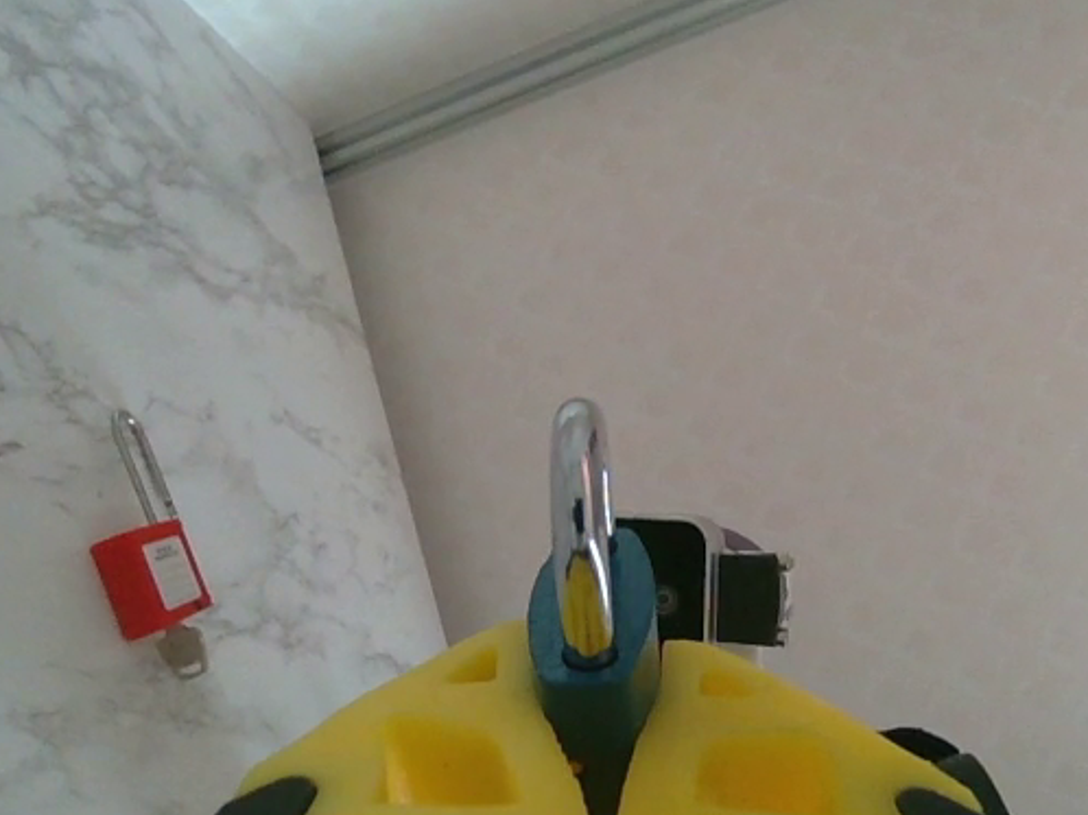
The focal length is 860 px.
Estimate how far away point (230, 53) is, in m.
0.696
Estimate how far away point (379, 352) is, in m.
0.834
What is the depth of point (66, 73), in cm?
46.5
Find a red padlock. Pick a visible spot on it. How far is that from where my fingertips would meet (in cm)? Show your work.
Where the fingertips would meet: pixel (604, 691), depth: about 9.5 cm
Red padlock: pixel (149, 571), depth: about 36.7 cm
Forward = object depth - fingertip depth = 36.7 - 9.5 = 27.2 cm
Right of the fingertips: about -19.3 cm
Down from the fingertips: about 3.4 cm
Distance = sqrt(forward^2 + right^2 + down^2) = sqrt(27.2^2 + (-19.3)^2 + 3.4^2) = 33.5 cm
